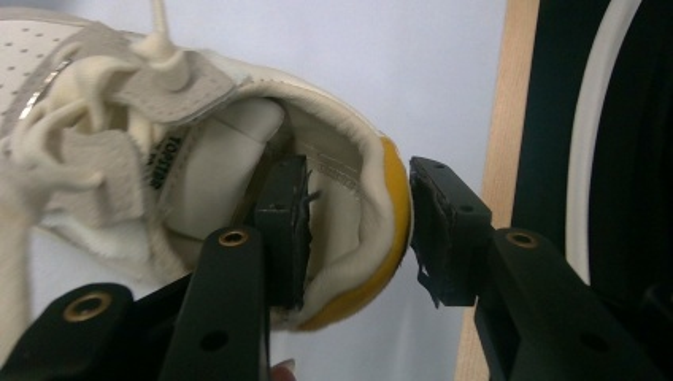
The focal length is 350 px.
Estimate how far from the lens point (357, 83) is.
Around 15.1 centimetres.

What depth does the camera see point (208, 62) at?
About 7.8 centimetres from the camera.

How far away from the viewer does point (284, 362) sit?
The camera is 13.0 centimetres from point (284, 362).

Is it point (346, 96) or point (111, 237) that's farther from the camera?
It would be point (346, 96).

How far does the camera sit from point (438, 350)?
It's 13.9 centimetres away.

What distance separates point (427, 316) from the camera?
It's about 14.1 centimetres away.

